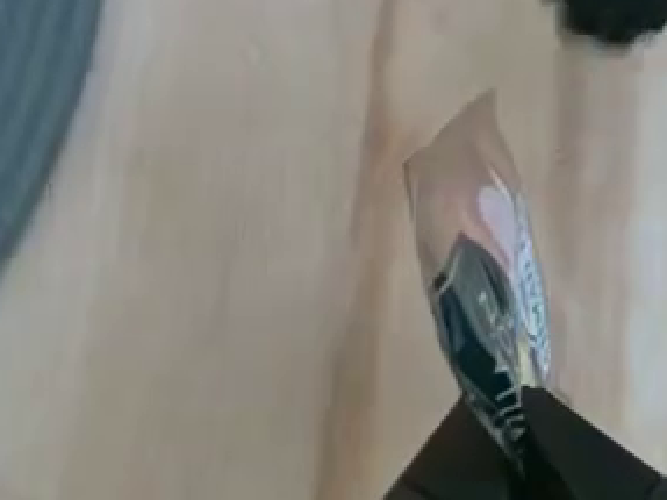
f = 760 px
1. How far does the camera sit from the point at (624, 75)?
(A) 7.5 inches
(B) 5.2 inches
A
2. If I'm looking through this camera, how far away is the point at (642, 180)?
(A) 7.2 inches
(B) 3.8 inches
A
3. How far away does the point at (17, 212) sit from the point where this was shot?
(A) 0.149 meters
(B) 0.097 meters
A
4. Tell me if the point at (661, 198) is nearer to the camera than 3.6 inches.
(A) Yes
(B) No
B
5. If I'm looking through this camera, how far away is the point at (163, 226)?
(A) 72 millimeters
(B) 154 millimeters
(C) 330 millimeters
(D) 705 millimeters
B
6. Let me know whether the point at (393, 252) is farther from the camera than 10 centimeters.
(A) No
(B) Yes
B
